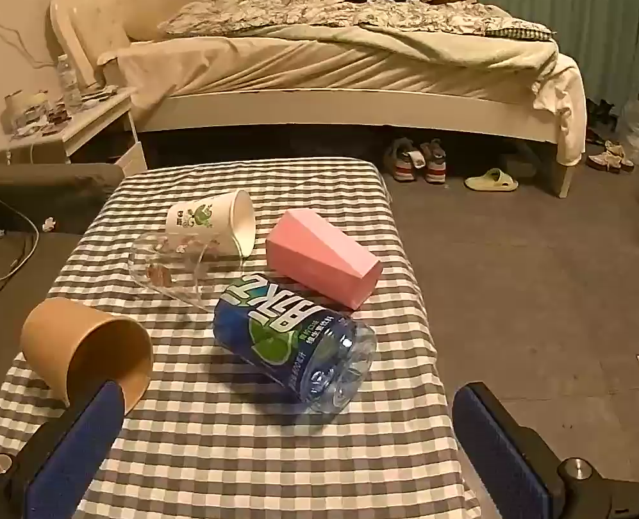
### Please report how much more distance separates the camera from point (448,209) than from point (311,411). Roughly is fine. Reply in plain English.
115 cm.

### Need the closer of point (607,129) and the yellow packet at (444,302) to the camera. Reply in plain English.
I don't see the yellow packet anywhere in the frame.

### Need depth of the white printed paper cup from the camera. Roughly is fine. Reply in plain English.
The camera is 38 cm from the white printed paper cup.

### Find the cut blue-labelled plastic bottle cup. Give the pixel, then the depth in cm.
(293,346), 25 cm

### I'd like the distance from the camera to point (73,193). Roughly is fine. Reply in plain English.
Estimated at 79 cm.

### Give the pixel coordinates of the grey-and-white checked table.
(265,491)

